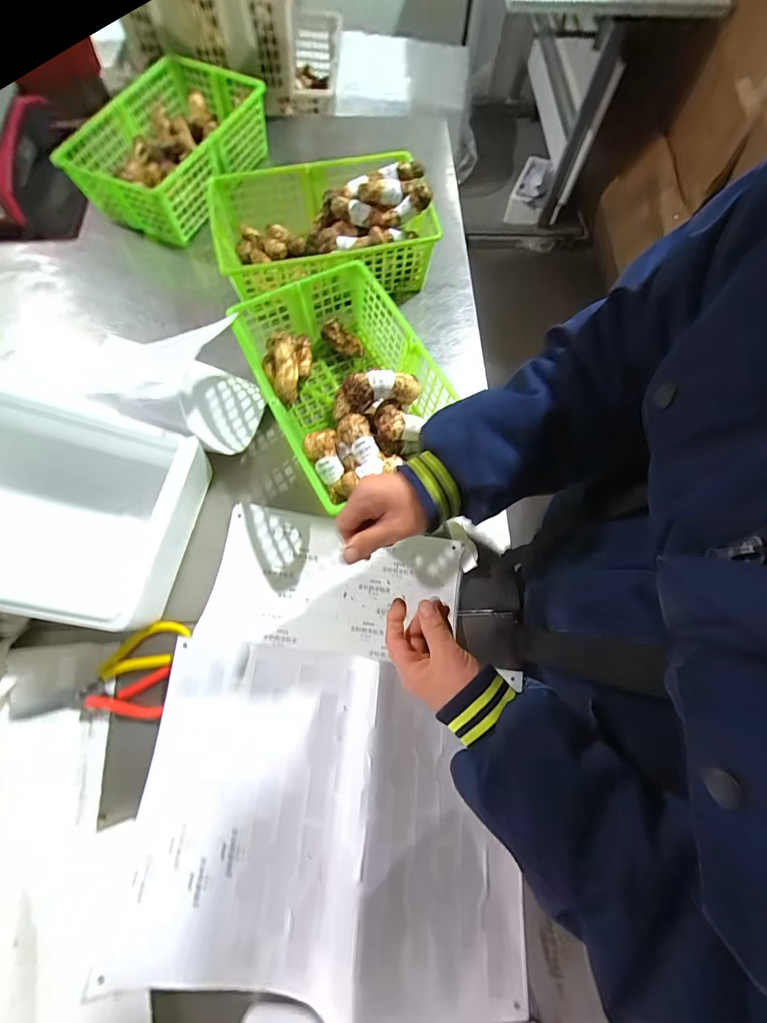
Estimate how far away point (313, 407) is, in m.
0.50
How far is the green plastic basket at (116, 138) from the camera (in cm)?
69.7
